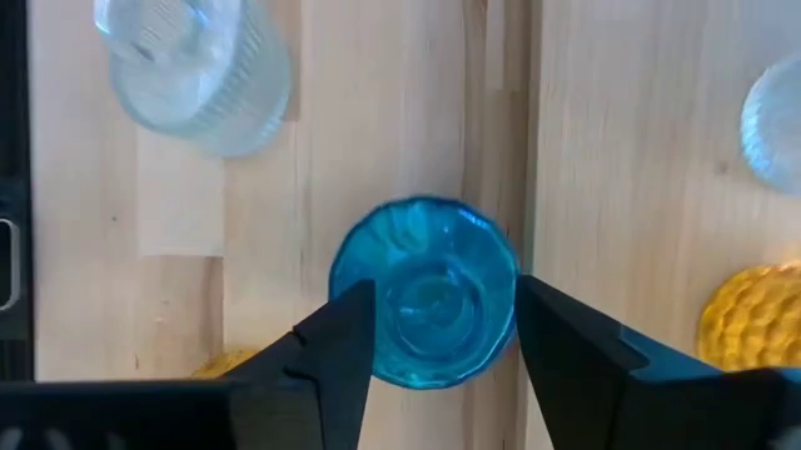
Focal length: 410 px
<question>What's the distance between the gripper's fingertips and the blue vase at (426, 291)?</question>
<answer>0.6 cm, roughly.</answer>
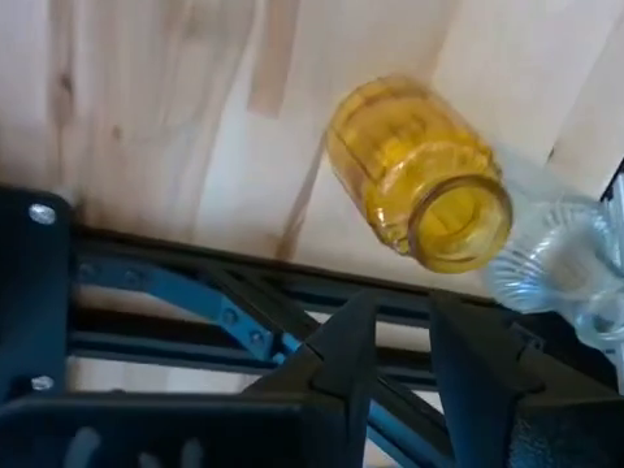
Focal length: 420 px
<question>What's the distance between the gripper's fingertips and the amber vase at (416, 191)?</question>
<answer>4.7 cm, roughly.</answer>
